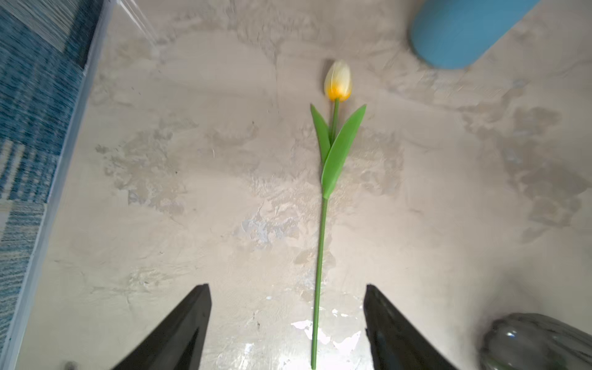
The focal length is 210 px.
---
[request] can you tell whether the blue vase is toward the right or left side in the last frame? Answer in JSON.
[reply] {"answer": "right"}
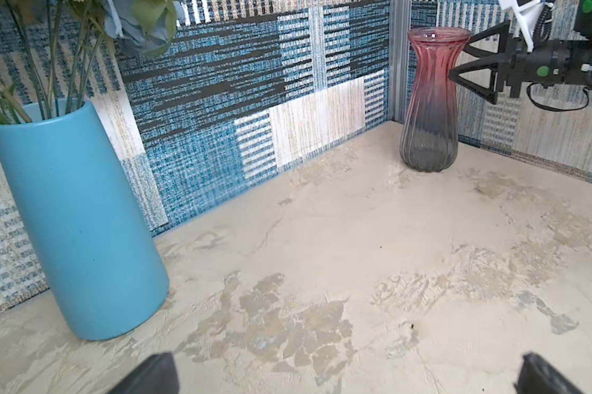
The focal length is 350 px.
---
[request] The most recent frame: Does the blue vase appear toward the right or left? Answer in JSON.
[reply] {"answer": "left"}
